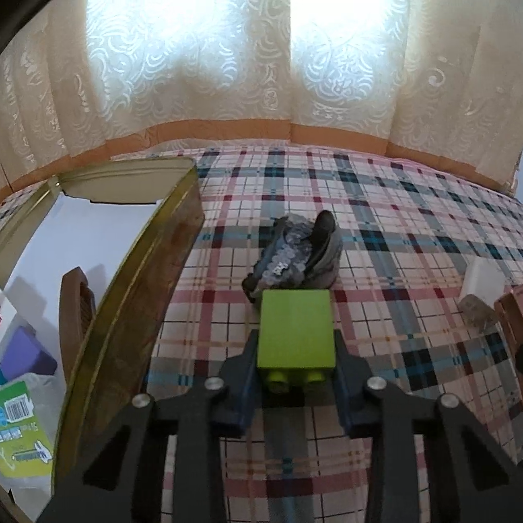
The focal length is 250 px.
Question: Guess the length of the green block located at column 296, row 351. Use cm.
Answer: Estimated 4.3cm.

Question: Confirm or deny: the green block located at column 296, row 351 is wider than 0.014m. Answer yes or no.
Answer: yes

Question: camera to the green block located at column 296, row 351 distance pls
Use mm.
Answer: The camera is 94mm from the green block located at column 296, row 351.

